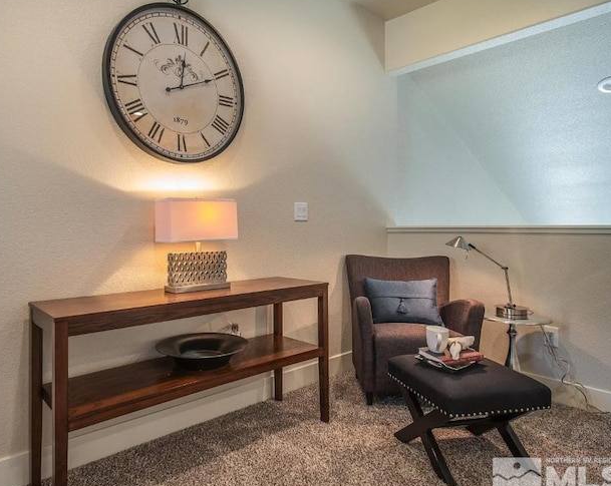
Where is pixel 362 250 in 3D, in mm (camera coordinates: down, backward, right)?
(47, -2741, 383)

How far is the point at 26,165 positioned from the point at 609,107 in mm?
2368

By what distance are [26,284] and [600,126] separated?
8.83ft

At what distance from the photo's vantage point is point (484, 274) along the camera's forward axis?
244 cm

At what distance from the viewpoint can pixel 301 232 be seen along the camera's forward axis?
2.37m

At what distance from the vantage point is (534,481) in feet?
4.76

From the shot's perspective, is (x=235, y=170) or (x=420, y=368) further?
(x=235, y=170)

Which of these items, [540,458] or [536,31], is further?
[536,31]

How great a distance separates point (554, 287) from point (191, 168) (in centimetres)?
191

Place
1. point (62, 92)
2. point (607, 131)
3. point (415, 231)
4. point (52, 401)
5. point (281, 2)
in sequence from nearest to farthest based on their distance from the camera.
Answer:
point (52, 401) < point (62, 92) < point (607, 131) < point (281, 2) < point (415, 231)

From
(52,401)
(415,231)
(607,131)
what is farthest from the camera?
(415,231)

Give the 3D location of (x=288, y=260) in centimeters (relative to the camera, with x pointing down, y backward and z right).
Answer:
(10, -230, -10)

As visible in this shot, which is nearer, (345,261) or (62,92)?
(62,92)

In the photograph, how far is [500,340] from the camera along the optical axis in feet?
7.86

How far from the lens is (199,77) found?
73.7 inches

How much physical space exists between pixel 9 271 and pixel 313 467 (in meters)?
1.32

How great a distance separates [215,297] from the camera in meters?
1.59

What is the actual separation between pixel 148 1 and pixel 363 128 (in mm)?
1466

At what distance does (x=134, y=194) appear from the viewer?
1744 millimetres

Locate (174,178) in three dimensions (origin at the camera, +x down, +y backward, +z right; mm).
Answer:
(-290, -1850, -593)

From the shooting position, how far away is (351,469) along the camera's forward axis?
1536 mm

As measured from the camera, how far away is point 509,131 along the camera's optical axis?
9.37 feet

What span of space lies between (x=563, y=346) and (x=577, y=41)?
165 centimetres
